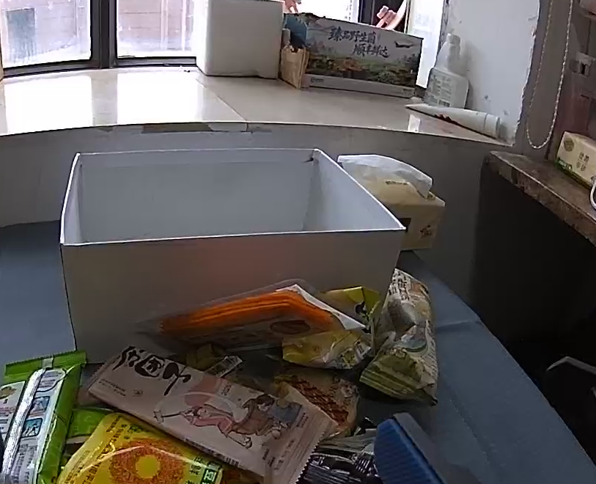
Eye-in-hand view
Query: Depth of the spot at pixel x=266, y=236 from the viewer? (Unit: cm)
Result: 35.1
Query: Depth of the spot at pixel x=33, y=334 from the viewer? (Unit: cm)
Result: 35.9
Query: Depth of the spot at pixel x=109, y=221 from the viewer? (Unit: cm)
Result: 48.3
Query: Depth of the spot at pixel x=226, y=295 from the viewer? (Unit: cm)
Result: 36.8
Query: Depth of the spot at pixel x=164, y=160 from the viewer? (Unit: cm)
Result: 48.0
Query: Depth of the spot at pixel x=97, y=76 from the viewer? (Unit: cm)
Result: 83.3
